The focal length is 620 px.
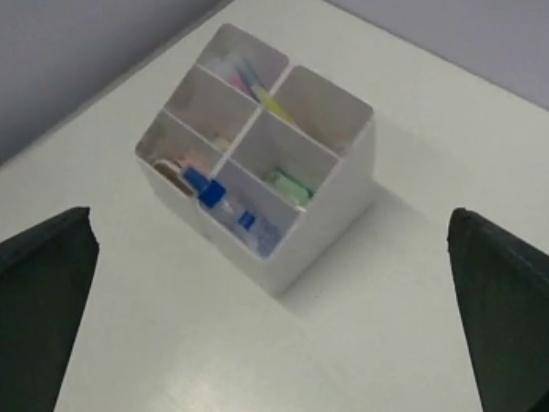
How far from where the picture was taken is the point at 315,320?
557 mm

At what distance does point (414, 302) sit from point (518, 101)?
10.51 inches

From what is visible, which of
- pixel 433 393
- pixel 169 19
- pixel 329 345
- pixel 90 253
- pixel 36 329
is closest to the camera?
pixel 36 329

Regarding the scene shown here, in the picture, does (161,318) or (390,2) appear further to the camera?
(390,2)

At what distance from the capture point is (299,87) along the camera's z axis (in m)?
0.56

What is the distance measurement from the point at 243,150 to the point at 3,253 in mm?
451

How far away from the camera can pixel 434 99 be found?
2.218 ft

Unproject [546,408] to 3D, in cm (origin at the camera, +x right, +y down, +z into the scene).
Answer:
(4.1, 3.0, 9.4)

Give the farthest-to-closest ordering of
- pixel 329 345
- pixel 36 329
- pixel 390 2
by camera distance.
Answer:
pixel 390 2
pixel 329 345
pixel 36 329

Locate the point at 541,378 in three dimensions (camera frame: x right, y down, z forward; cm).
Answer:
(4.1, 2.6, 9.5)

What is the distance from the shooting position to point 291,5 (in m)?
0.79

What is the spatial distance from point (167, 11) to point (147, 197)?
0.30m

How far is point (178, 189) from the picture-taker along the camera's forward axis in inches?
23.87

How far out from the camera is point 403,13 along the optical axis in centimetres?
70.7

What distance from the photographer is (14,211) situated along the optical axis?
0.67m

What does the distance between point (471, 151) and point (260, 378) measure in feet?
1.01

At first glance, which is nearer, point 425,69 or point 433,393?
point 433,393

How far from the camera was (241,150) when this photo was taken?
0.56m

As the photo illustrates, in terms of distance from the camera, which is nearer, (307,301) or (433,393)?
(433,393)

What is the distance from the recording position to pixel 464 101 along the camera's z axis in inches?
26.33

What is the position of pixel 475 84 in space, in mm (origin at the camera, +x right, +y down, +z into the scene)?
(227, -138, 680)

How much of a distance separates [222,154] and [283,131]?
59mm

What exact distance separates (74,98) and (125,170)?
0.17 m
